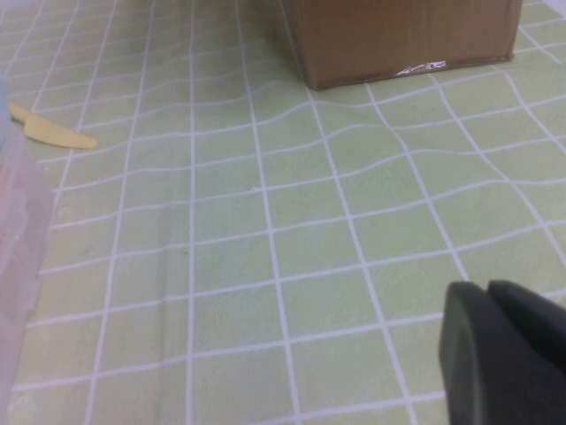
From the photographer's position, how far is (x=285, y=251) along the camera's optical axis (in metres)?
0.30

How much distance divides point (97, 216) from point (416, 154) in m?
0.21

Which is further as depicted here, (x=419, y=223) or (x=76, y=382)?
(x=419, y=223)

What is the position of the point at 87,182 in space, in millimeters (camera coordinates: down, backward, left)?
(-25, -379, 133)

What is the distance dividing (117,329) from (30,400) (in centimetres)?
5.1

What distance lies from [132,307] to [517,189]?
22.6cm

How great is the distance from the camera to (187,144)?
1.293 ft

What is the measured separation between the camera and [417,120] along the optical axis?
375 millimetres

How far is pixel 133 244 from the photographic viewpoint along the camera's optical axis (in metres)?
0.33

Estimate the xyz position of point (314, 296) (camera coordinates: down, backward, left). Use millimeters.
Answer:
(40, -277, -20)

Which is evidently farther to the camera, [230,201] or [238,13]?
[238,13]

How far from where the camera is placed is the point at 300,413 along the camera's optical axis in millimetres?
232

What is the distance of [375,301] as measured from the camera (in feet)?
0.88

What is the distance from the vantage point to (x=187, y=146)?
39.3 centimetres

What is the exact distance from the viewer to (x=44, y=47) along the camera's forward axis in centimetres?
56.5

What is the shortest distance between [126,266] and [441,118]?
23.3cm

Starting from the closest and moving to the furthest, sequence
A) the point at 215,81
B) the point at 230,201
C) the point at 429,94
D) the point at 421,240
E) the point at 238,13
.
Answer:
the point at 421,240, the point at 230,201, the point at 429,94, the point at 215,81, the point at 238,13

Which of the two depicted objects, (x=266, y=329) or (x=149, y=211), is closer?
(x=266, y=329)

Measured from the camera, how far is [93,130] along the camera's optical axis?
1.409ft

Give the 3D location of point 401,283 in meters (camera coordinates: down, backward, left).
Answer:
(0.033, -0.274, -0.064)

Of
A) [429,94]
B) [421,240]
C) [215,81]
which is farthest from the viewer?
[215,81]

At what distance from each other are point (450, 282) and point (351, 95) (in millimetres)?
192

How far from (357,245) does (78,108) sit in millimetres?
289
